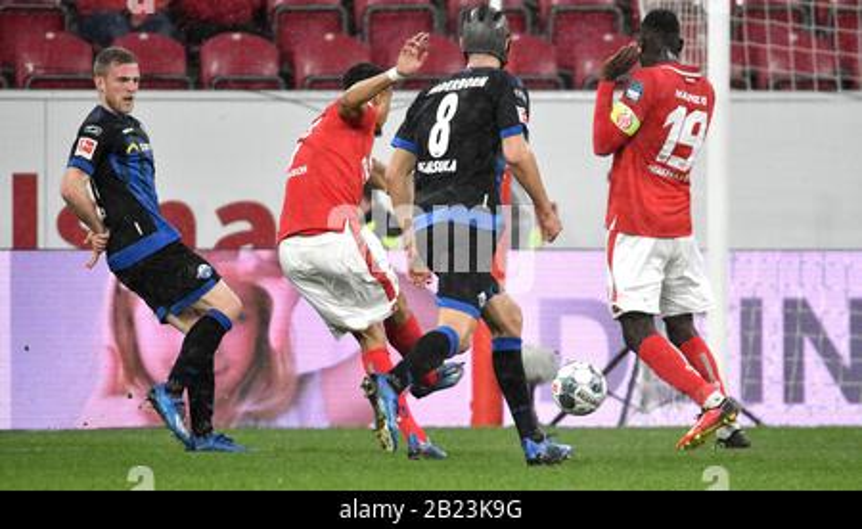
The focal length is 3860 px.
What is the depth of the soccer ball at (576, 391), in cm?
1806.2
